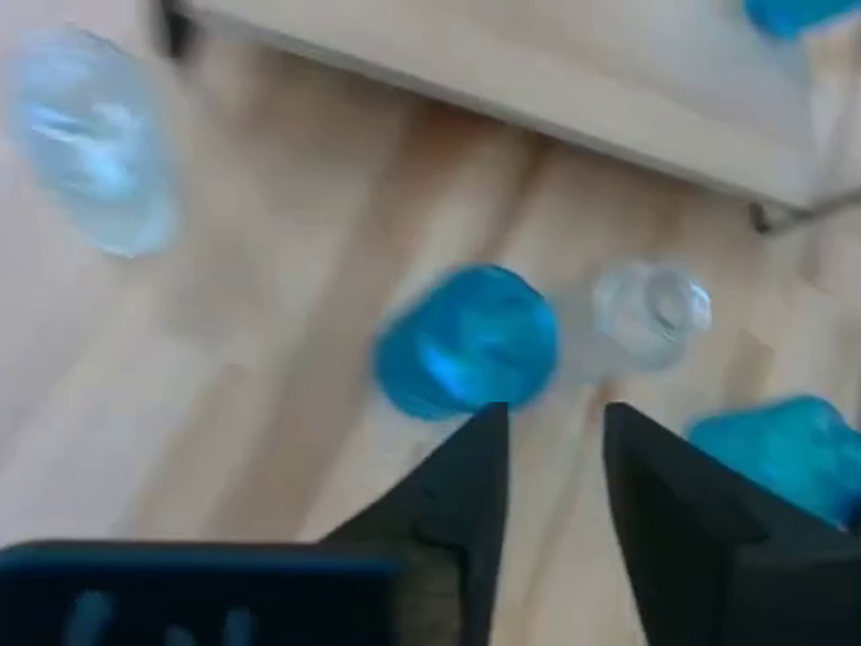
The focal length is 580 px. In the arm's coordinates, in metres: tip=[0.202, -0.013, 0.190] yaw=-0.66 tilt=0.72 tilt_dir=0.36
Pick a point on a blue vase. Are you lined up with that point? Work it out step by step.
Blue vase: pixel (467, 341)
Where the gripper would land if lowered vertically: (364, 457)
Offset right in the image ≈ 0.021 m
Offset up in the image ≈ 0.042 m
Image right, in the arm's axes = (cos(yaw), sin(yaw)) = (cos(-0.66), sin(-0.66)) = (0.790, -0.613)
Image up, in the arm's axes = (-sin(yaw), cos(yaw)) = (0.613, 0.790)
Move = offset right × image right + offset up × image up = 0.021 × (0.790, -0.613) + 0.042 × (0.613, 0.790) = (0.042, 0.020) m
New position = tip + move = (0.202, -0.013) + (0.042, 0.020) = (0.244, 0.007) m
Distance to move = √(0.042² + 0.020²) = 0.047 m
Lined up (within 0.02 m)? 0.047 ≥ 0.02, so no
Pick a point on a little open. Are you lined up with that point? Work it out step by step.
Little open: pixel (648, 314)
Where the gripper would land if lowered vertically: (364, 457)
Offset right in the image ≈ 0.110 m
Offset up in the image ≈ 0.062 m
Image right, in the arm's axes = (cos(yaw), sin(yaw)) = (cos(-0.66), sin(-0.66)) = (0.790, -0.613)
Image up, in the arm's axes = (-sin(yaw), cos(yaw)) = (0.613, 0.790)
Move = offset right × image right + offset up × image up = 0.110 × (0.790, -0.613) + 0.062 × (0.613, 0.790) = (0.125, -0.018) m
New position = tip + move = (0.202, -0.013) + (0.125, -0.018) = (0.327, -0.031) m
Distance to move = √(0.125² + (-0.018)²) = 0.126 m
Lined up (within 0.02 m)? 0.126 ≥ 0.02, so no
